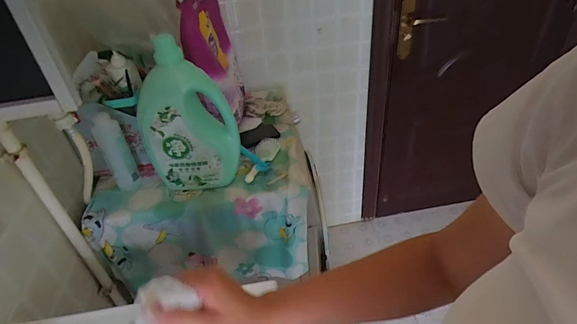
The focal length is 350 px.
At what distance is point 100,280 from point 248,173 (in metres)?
0.48

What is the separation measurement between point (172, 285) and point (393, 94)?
4.011 feet

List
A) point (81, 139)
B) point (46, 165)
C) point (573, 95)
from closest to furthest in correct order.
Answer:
point (573, 95) < point (81, 139) < point (46, 165)

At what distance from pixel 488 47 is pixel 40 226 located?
160.1cm

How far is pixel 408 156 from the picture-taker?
1.66 m

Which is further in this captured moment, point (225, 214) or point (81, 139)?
point (225, 214)

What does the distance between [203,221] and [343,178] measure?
968mm

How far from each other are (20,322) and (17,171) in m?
0.28

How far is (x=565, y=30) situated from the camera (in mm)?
1359

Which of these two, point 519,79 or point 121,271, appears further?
point 519,79

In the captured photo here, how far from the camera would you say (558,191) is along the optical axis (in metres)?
0.19

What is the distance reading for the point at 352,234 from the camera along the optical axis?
185.4 centimetres

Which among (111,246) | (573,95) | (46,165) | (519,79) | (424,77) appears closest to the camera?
(573,95)

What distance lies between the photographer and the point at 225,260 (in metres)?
0.97

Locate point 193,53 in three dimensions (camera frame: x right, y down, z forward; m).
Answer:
(-0.261, -0.298, 0.956)

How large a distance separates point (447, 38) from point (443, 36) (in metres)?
0.02

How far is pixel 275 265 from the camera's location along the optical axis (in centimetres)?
100.2

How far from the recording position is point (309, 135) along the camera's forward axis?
4.878ft

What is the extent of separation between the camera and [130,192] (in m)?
0.91

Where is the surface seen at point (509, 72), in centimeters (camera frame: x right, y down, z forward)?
(94.8, -38.2, 148.9)

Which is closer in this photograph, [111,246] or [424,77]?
[111,246]

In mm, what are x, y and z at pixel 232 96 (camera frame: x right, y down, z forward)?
(-173, -202, 1065)

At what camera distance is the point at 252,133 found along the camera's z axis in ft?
3.43
